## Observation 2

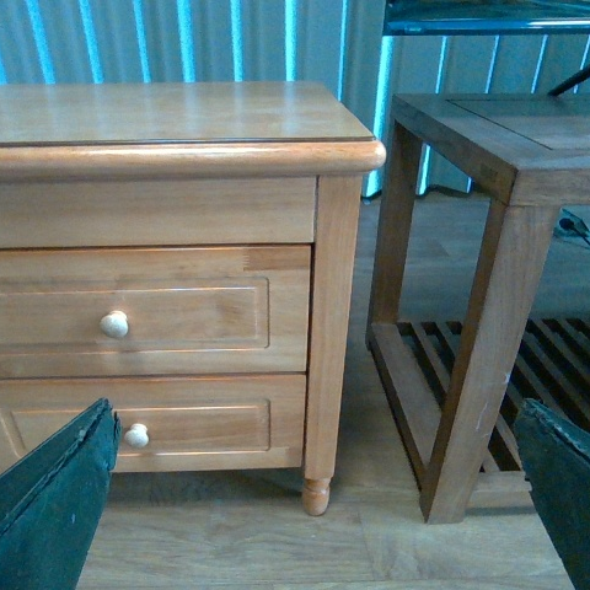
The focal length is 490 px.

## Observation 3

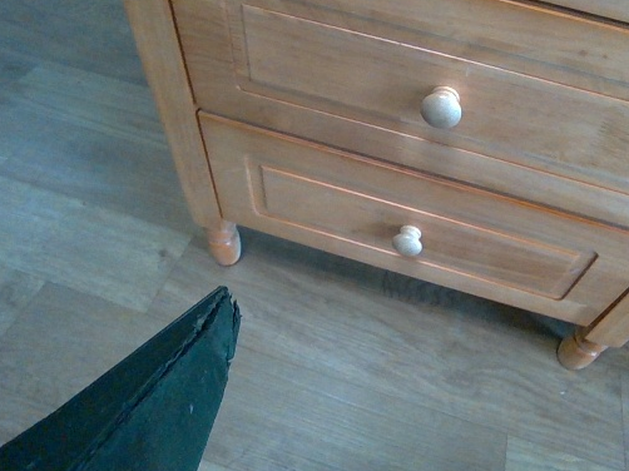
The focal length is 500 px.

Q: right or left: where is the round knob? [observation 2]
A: Left.
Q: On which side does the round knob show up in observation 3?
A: Right.
